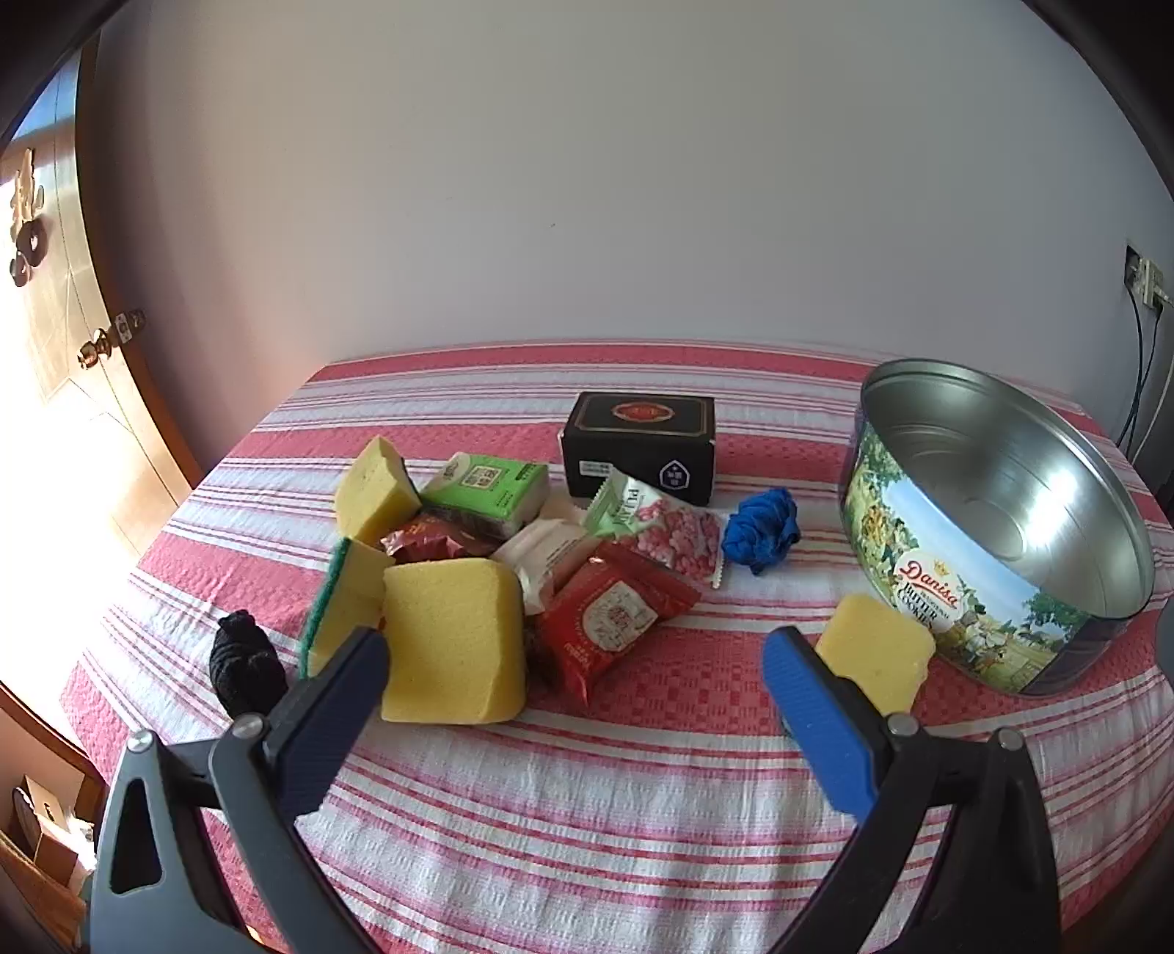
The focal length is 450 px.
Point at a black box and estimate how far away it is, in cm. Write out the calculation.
Position in the image: (642, 444)
Opposite edges: (560, 445), (715, 451)
Size in the image = √((715 − 560)² + (451 − 445)²) = 155 px
Physical size ≈ 8.4 cm
Distance = focal length × physical size / size in the image = 450 × 8.4 / 155 = 24.4 cm
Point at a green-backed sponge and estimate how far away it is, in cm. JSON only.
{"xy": [344, 601], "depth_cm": 15.8}
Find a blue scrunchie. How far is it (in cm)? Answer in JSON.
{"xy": [763, 529], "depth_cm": 20.7}
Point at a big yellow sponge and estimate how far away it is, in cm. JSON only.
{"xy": [456, 638], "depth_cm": 16.5}
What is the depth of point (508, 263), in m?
0.419
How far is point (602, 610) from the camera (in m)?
0.181
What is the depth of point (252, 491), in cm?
32.8
